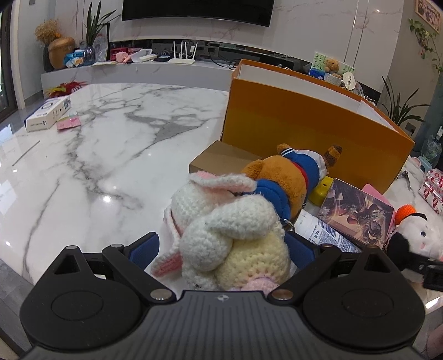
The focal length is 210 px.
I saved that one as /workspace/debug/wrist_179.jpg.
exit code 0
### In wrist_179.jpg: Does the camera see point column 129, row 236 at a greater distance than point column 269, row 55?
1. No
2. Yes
1

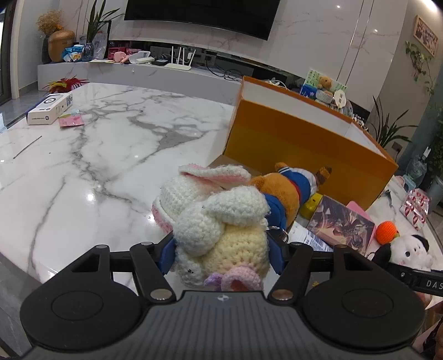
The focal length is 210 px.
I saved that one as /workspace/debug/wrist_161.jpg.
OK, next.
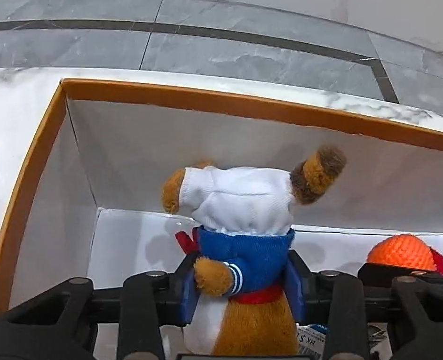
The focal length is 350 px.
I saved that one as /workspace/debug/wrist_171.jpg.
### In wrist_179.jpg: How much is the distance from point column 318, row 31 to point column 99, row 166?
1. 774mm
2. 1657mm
2

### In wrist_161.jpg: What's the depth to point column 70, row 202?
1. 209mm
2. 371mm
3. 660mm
1

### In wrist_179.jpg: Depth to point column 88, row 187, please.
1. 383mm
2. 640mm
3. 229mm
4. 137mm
3

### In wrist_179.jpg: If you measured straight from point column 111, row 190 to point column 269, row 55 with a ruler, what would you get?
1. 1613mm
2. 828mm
1

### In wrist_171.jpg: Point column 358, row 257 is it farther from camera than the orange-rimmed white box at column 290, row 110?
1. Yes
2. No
1

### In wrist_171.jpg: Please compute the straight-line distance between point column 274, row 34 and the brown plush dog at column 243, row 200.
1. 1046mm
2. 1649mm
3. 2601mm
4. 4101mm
1

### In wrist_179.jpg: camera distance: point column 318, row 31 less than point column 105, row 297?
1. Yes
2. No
2

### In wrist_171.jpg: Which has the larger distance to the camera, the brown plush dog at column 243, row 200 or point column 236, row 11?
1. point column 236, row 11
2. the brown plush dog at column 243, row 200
1

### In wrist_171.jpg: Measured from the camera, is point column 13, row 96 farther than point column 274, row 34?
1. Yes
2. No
2

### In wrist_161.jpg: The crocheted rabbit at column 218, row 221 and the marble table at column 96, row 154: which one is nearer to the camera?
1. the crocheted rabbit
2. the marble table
1

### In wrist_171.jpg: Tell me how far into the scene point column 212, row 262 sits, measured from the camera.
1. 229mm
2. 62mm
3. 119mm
3

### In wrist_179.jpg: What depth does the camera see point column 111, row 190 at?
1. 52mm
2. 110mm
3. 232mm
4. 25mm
3

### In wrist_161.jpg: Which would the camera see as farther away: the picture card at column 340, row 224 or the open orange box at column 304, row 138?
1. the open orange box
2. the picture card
1

